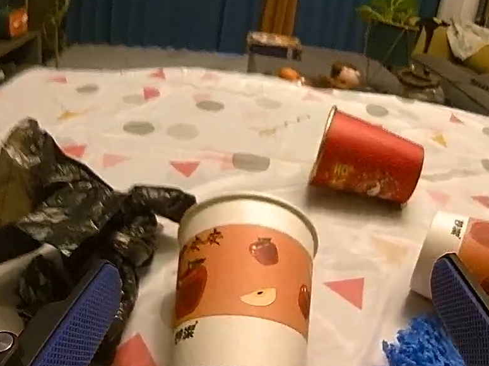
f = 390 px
Can the hand, opened 11 centimeters, get around the red cup @ [359, 157]? (yes/no) yes
the red cup @ [359, 157] or the orange apple-print paper cup @ [247, 248] nearer to camera The red cup @ [359, 157] and the orange apple-print paper cup @ [247, 248] differ in depth, and the closer of them is the orange apple-print paper cup.
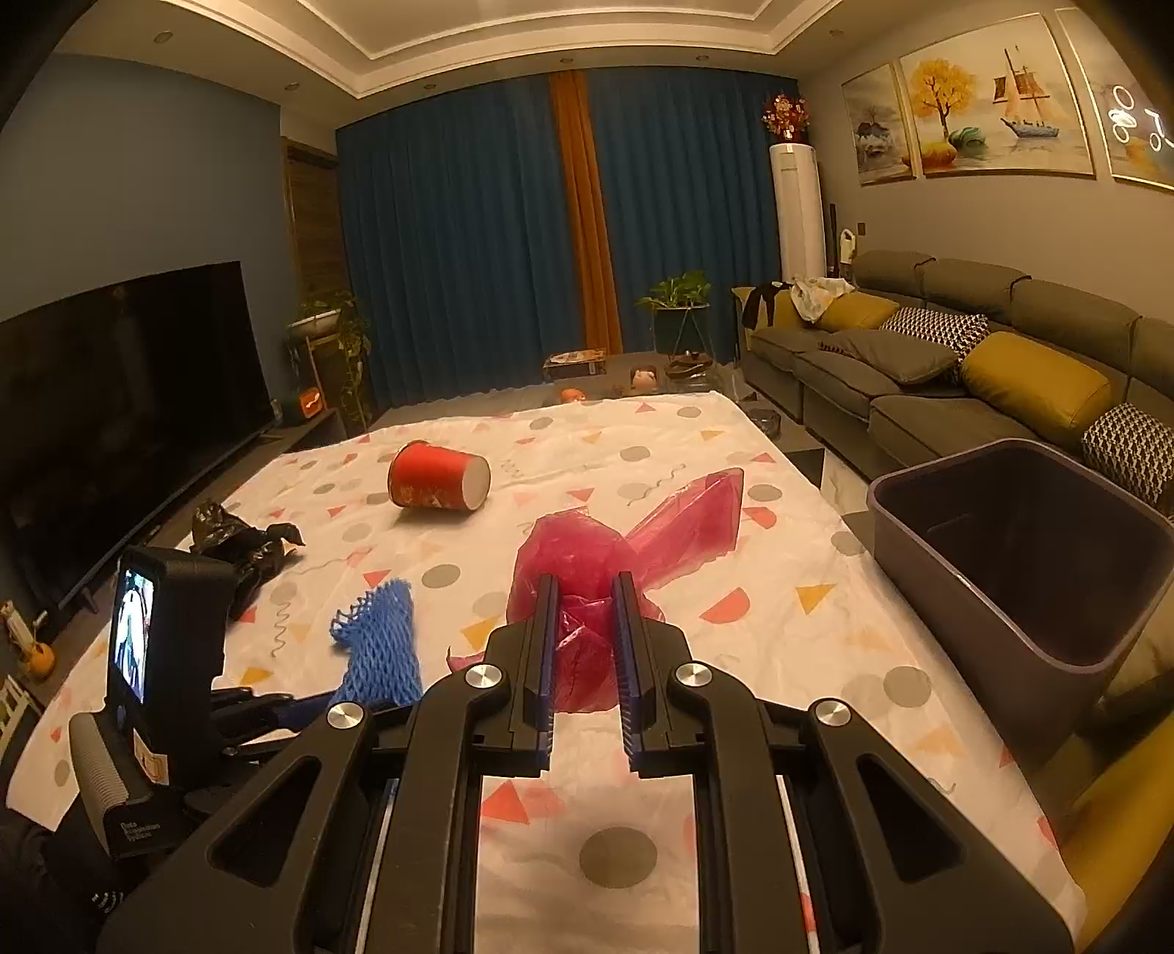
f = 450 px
Can the hand, opened 8 centimeters, get around the red paper cup? (yes/no) yes
the pink plastic bag or the red paper cup nearer to camera The pink plastic bag and the red paper cup differ in depth, and the closer of them is the pink plastic bag.
